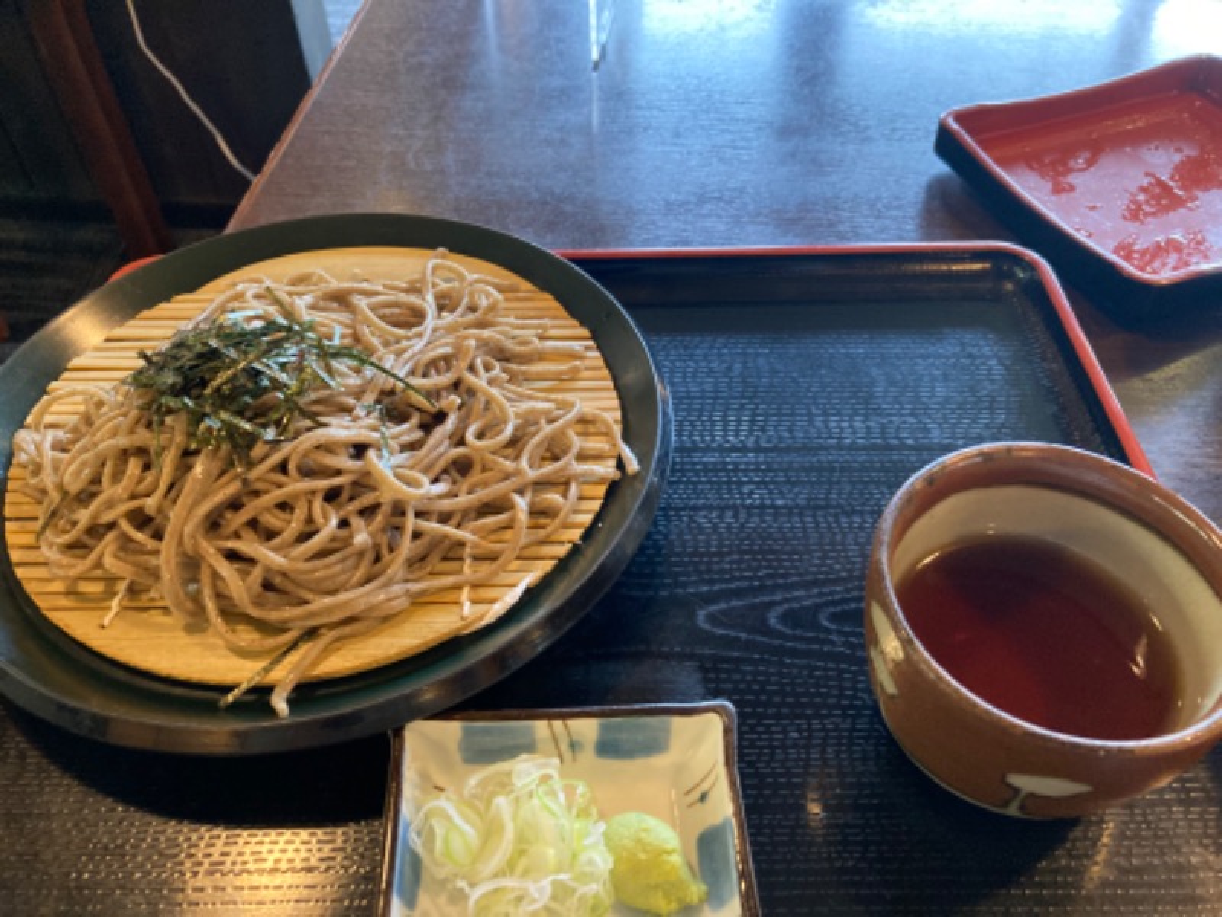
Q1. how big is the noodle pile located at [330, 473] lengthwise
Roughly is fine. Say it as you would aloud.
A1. eighteen centimetres

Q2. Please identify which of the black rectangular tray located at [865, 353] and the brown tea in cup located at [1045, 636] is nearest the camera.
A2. the brown tea in cup

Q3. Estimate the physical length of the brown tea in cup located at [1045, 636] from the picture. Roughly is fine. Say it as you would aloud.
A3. eight centimetres

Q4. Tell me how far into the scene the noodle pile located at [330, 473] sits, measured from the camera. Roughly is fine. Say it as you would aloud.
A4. forty-one centimetres

